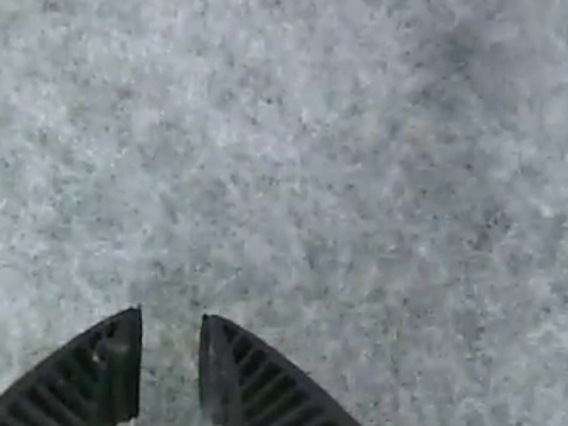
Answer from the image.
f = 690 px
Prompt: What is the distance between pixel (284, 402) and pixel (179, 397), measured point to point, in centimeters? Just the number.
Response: 6.6

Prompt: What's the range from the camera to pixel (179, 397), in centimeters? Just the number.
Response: 16.9

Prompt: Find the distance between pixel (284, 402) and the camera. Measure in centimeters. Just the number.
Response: 11.0

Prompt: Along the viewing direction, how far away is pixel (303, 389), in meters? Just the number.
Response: 0.112

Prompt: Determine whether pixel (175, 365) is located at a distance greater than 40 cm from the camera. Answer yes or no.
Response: no

